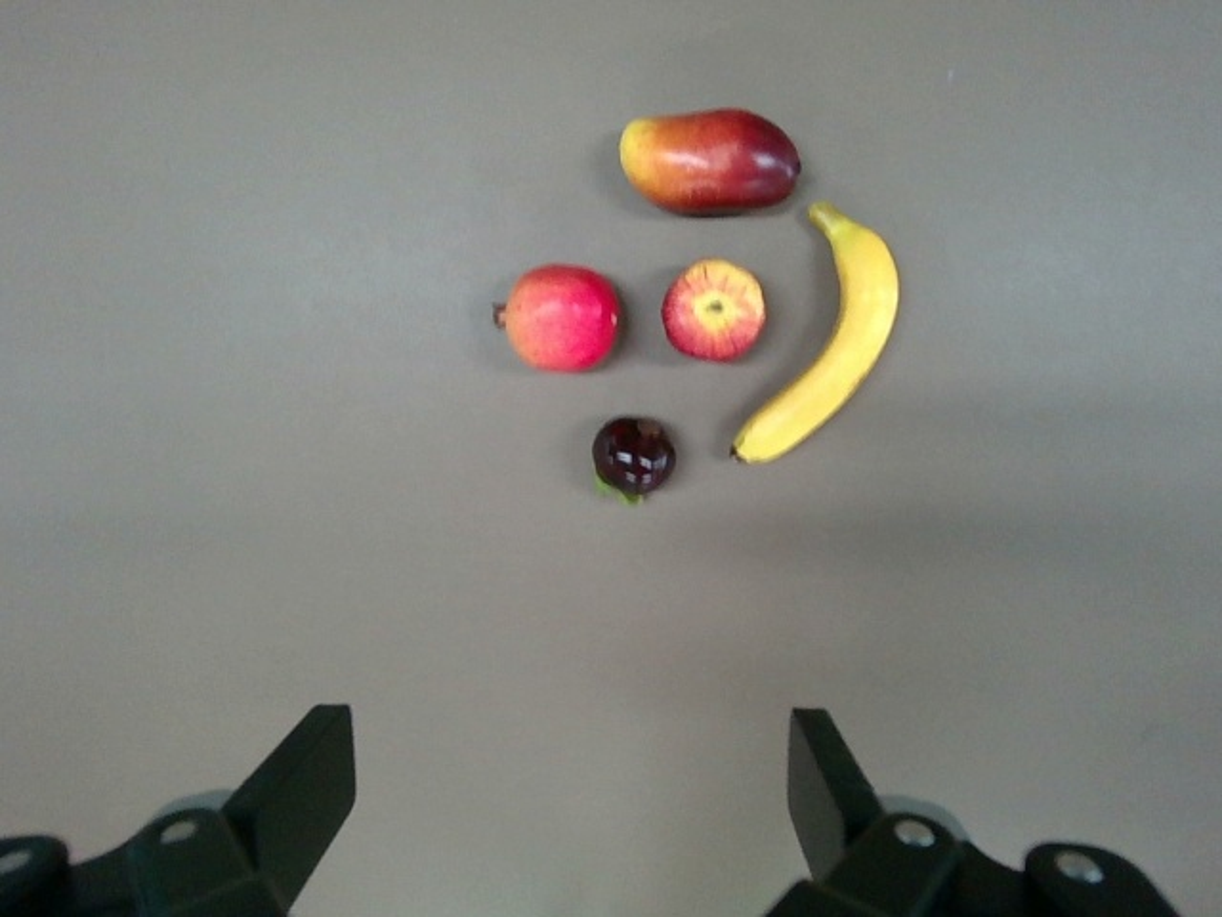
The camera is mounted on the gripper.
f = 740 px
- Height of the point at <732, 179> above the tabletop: 5 centimeters
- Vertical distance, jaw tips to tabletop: 42 centimeters
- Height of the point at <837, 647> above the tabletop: 0 centimeters
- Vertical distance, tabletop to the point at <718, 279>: 6 centimeters
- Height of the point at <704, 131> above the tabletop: 5 centimeters
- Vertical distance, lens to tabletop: 57 centimeters
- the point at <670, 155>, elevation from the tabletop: 5 centimeters
